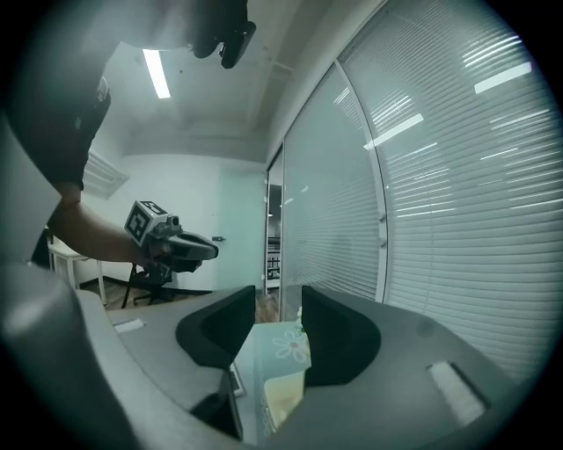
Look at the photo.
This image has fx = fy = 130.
What's the camera depth reading for the point at x=225, y=278? Measure in meters. -> The image puts the point at x=225, y=278 at a depth of 2.03 meters.
What's the camera depth reading for the point at x=290, y=176? Measure in meters. -> The image puts the point at x=290, y=176 at a depth of 1.32 meters.
What's the camera depth reading for the point at x=355, y=258? Measure in meters. -> The image puts the point at x=355, y=258 at a depth of 0.56 meters.
What's the camera depth reading for the point at x=336, y=107? Measure in meters. -> The image puts the point at x=336, y=107 at a depth of 0.66 meters.
What's the camera depth reading for the point at x=279, y=138? Measure in meters. -> The image puts the point at x=279, y=138 at a depth of 1.69 meters.
